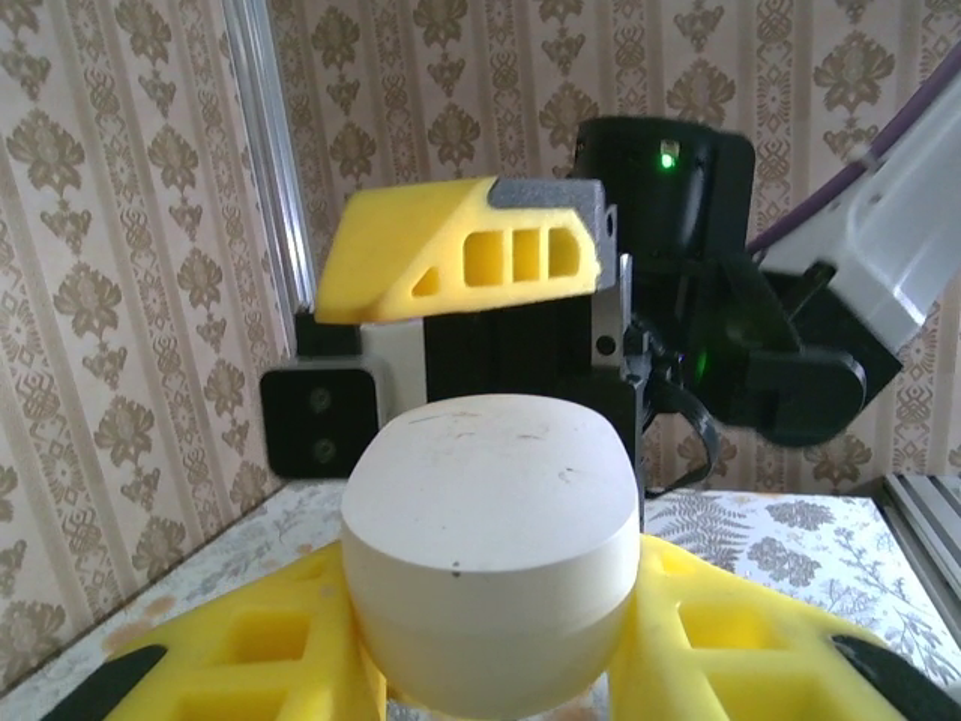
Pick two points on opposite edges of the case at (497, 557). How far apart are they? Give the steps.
Physical size ~ 3.6 cm
Endpoints: (343, 557), (638, 557)
Apparent size = 638 - 343 = 295 px
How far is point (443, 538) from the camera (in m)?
0.065
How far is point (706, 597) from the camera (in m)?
0.069
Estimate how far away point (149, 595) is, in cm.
58.4
